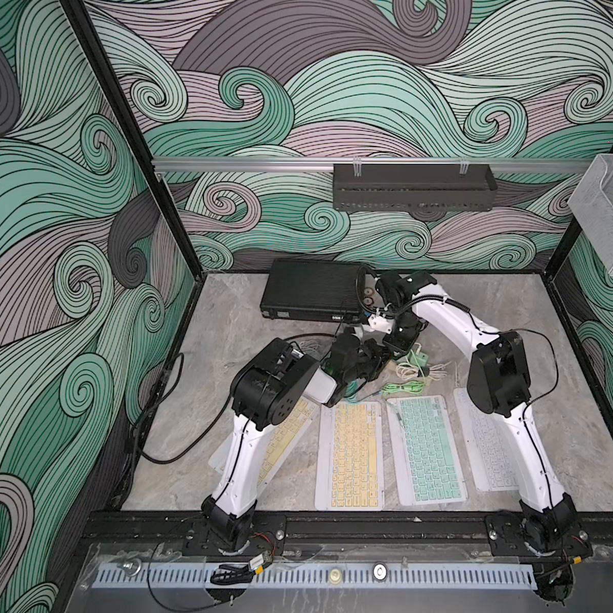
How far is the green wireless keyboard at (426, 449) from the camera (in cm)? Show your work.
Physical span ≈ 14.8 cm
Edge pixels: (395, 454), (458, 444)
Apparent span = √((458 - 395)² + (454 - 444)²) = 64 px
Focal length ≈ 370 px
Distance = focal length · physical span / apparent span = 370 · 14.8 / 64 = 85.6 cm
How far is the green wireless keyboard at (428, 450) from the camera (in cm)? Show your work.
Physical span ≈ 24.3 cm
Edge pixels: (419, 396), (436, 505)
Apparent span = √((436 - 419)² + (505 - 396)²) = 110 px
Distance = focal length · physical span / apparent span = 370 · 24.3 / 110 = 81.7 cm
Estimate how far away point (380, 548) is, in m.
0.735
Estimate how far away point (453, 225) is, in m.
1.148
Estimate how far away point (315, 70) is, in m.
0.825
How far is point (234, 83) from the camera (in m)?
0.845
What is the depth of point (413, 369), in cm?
92.0
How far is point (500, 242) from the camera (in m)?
1.194
